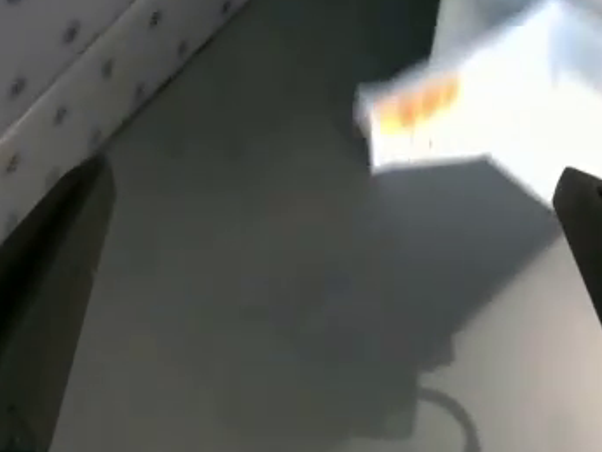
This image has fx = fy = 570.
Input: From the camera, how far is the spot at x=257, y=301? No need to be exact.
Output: It's roughly 0.21 metres from the lens.
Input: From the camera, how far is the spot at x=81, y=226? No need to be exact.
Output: It's roughly 0.11 metres from the lens.
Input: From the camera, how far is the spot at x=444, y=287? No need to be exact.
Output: It's roughly 0.20 metres from the lens.
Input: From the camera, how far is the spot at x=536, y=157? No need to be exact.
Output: It's roughly 0.19 metres from the lens.
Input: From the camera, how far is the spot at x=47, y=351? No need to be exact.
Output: It's roughly 0.09 metres from the lens.
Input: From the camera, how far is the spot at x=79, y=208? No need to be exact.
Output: It's roughly 0.11 metres from the lens.
